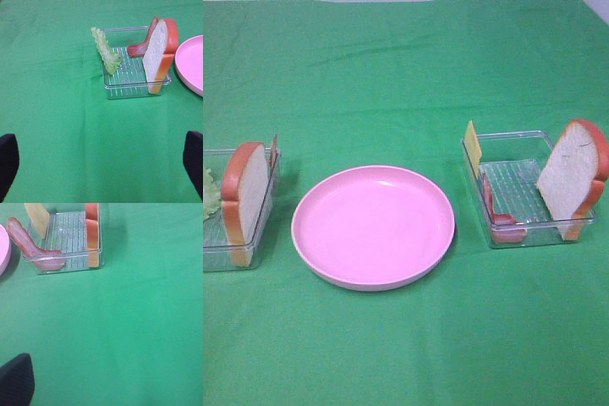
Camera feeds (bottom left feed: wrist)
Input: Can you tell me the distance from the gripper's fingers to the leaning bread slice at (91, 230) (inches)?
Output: 11.3
